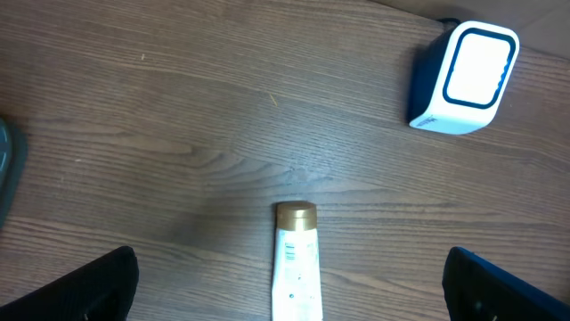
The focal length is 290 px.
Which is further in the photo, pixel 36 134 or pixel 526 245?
pixel 526 245

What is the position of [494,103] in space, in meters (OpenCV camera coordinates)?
(0.254, -0.070, 0.349)

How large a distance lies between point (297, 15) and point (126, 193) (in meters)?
0.321

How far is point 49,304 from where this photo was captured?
0.209 ft

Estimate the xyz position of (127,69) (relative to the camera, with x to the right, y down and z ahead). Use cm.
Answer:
(-20.0, -11.5, 36.2)

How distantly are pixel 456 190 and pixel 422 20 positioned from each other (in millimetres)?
251

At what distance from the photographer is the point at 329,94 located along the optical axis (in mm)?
395

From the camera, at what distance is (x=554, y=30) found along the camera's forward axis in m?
0.391

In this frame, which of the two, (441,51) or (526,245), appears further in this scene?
(526,245)

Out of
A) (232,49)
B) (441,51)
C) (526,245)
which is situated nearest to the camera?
(441,51)

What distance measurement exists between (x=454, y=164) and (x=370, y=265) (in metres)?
0.189

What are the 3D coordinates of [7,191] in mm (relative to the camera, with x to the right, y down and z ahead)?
(-328, 35, 337)

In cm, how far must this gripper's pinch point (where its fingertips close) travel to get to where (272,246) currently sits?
29.0

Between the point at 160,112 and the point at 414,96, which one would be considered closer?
the point at 160,112

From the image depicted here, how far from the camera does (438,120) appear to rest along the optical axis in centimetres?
36.4

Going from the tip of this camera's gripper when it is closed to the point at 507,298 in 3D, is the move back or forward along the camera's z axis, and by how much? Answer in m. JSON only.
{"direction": "back", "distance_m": 0.033}

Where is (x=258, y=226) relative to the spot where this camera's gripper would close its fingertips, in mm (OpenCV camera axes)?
(-35, 51, 278)

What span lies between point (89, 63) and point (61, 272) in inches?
10.05

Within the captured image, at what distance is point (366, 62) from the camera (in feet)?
1.324

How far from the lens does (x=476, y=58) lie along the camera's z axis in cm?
33.5

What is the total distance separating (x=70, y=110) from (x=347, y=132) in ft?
1.153

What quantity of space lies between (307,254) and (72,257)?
28.2 centimetres

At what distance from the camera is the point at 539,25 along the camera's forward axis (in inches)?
15.21

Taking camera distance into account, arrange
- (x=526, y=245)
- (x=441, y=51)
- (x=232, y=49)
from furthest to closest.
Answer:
1. (x=526, y=245)
2. (x=232, y=49)
3. (x=441, y=51)

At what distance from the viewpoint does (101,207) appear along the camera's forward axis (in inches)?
13.77

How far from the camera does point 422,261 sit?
15.79 inches

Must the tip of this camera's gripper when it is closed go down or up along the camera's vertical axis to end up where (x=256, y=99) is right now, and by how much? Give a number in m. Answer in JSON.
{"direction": "up", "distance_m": 0.115}
